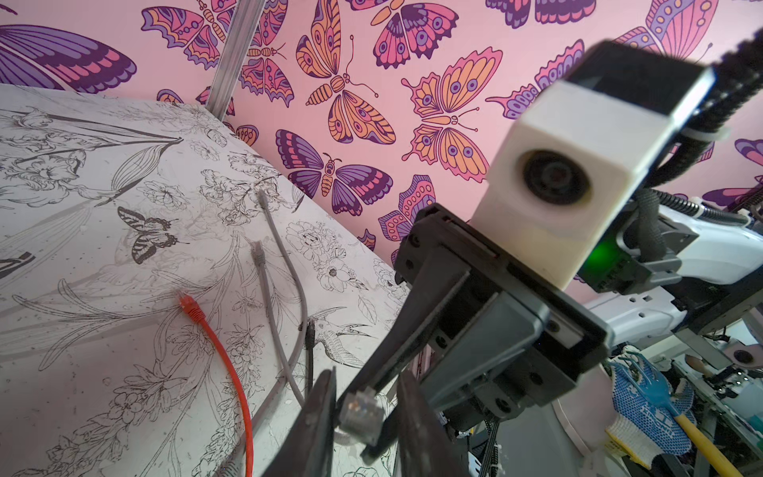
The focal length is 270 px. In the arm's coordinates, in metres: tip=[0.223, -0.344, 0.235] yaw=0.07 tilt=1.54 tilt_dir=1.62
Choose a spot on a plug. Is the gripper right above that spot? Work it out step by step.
Plug: pixel (360, 414)
Going straight down, the gripper lands at: (361, 391)
Offset right in the image ~ -0.006 m
Offset up in the image ~ -0.013 m
Image right, in the arm's axes = (cos(yaw), sin(yaw)) = (cos(0.07), sin(0.07)) = (0.998, 0.070)
Image up, in the arm's axes = (-sin(yaw), cos(yaw)) = (-0.070, 0.998)
Move = offset right * image right + offset up * image up = -0.006 * (0.998, 0.070) + (-0.013) * (-0.070, 0.998) = (-0.005, -0.013) m
Goal = tip + move = (0.223, -0.344) + (-0.005, -0.013) = (0.218, -0.357) m
Length of the move = sqrt((-0.005)**2 + (-0.013)**2) = 0.014 m
Lined up (within 0.02 m)? 0.014 < 0.02, so yes
